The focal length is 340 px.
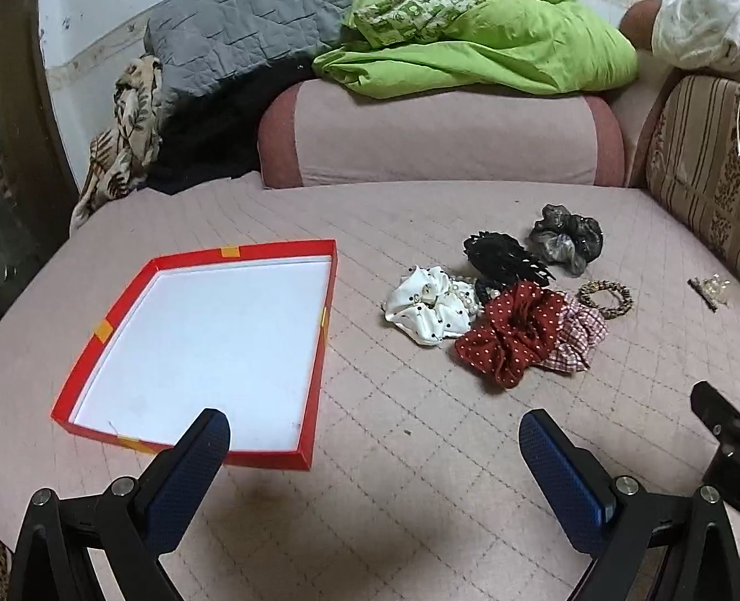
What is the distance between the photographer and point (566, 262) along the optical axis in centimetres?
36.0

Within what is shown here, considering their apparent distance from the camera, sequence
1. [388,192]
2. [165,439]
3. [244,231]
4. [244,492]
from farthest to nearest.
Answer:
[388,192] → [244,231] → [165,439] → [244,492]

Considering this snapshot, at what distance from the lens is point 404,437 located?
226 mm

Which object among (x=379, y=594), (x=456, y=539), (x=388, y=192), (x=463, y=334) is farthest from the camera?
(x=388, y=192)

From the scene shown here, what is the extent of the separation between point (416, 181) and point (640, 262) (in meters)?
0.429

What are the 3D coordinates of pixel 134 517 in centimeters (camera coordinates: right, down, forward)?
(-5.4, 4.9, 5.2)

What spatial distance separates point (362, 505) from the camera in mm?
187

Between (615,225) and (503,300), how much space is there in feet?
1.135

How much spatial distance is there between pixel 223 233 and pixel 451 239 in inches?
13.62

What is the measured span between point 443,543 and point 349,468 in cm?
8.1

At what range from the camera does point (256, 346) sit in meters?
0.296

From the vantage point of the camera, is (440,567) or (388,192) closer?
(440,567)

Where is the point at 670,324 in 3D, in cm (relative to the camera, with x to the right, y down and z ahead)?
(33.4, 2.3, 27.0)

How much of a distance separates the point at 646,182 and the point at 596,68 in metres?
0.289

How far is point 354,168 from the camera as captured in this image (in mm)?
630

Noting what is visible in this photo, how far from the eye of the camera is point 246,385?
0.261m

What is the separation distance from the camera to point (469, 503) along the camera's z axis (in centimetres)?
18.1

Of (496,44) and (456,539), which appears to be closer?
(456,539)

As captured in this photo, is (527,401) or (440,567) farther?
(527,401)

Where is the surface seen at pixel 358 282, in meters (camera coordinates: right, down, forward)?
(-0.013, -0.019, 0.373)

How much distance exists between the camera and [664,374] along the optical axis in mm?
225

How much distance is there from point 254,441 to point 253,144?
0.660 m

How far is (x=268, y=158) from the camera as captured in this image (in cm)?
64.4
